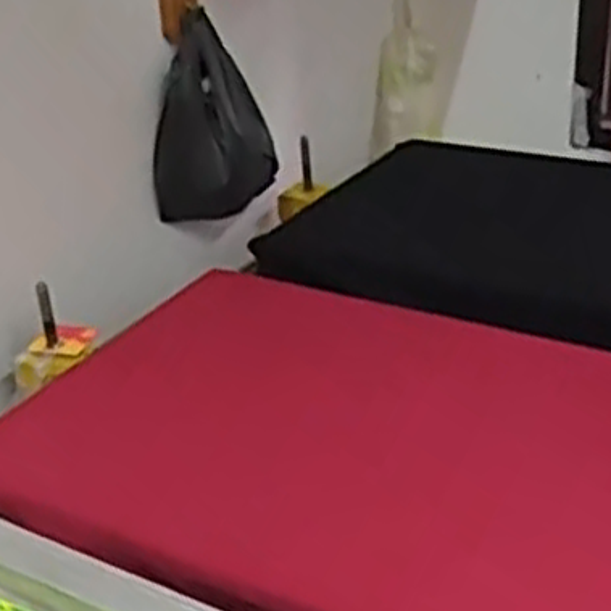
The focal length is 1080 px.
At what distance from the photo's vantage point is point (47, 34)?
51.95 inches

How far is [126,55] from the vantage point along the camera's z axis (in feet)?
4.425

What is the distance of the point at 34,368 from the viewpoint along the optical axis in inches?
43.53

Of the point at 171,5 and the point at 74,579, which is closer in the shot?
the point at 74,579

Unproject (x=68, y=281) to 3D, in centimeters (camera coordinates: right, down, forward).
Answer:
(-30.9, -3.2, 141.6)

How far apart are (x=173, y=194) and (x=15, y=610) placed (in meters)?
0.714

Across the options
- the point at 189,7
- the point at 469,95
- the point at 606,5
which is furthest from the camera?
the point at 469,95

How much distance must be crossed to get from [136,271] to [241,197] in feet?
0.690

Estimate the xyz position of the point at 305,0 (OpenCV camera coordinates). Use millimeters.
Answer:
(0, -450, 1589)

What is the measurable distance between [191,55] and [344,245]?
0.948ft

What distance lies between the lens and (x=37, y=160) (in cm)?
136.7

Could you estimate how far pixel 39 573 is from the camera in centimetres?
74.9

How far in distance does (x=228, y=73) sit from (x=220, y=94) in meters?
0.028

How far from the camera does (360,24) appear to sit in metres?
1.669

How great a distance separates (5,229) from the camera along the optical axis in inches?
54.49

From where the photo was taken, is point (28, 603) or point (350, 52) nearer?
point (28, 603)

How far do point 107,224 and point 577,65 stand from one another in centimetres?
78.6

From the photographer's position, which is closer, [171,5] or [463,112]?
[171,5]

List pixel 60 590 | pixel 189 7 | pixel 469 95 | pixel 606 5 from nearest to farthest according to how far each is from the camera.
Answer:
pixel 60 590 → pixel 189 7 → pixel 606 5 → pixel 469 95

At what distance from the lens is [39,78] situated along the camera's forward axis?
133.5 cm

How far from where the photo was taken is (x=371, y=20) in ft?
5.520

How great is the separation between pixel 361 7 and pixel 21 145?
23.59 inches

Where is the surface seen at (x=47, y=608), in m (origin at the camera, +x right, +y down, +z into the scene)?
(-0.175, 0.205, 0.742)
